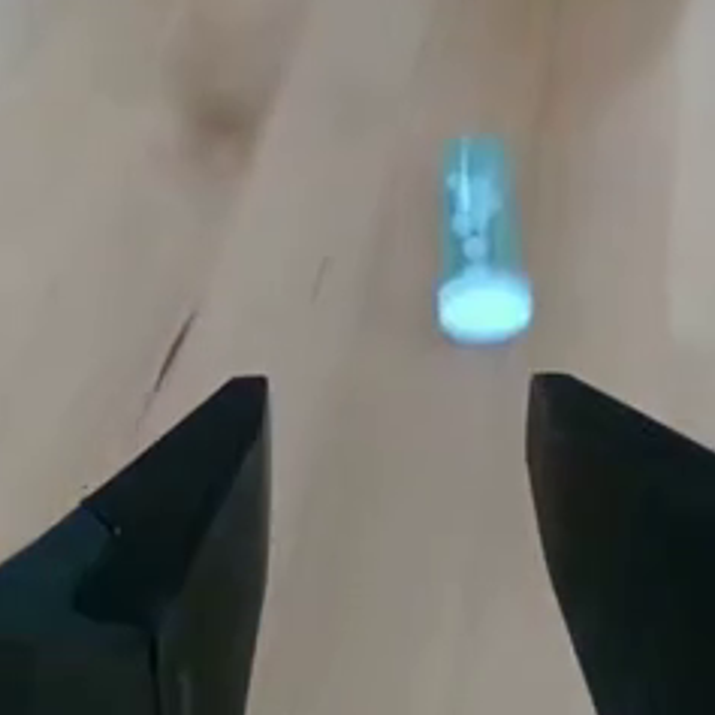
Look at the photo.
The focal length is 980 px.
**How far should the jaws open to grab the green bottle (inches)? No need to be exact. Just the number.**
1

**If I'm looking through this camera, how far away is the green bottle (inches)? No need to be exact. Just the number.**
12

